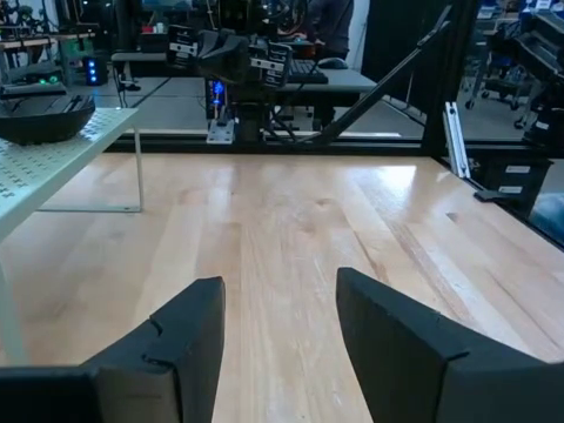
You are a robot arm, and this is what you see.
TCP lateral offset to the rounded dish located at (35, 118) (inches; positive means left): 7
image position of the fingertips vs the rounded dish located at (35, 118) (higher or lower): lower
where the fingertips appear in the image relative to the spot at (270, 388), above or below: above
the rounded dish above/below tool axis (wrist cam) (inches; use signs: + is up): 1
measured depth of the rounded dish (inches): 12
